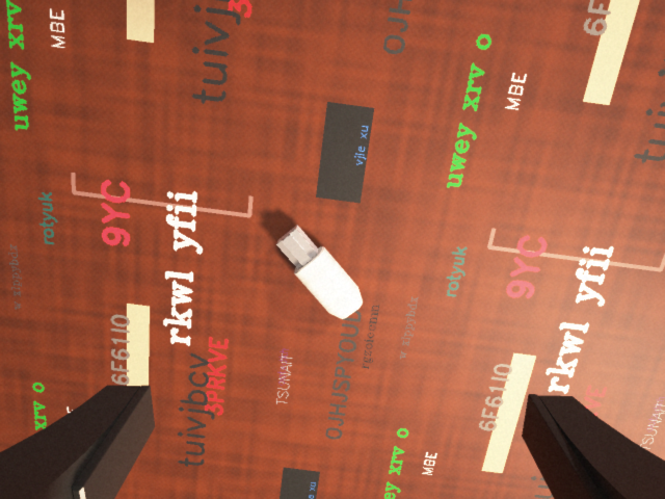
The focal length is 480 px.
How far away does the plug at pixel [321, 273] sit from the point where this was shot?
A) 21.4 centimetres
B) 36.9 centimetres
A) 21.4 centimetres

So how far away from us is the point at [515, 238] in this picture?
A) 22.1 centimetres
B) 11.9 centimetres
A) 22.1 centimetres

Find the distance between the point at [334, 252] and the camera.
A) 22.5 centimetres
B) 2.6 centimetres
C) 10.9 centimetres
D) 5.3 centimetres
A) 22.5 centimetres

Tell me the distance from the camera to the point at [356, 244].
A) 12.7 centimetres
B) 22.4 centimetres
B) 22.4 centimetres

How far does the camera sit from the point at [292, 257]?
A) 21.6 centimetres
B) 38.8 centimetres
A) 21.6 centimetres

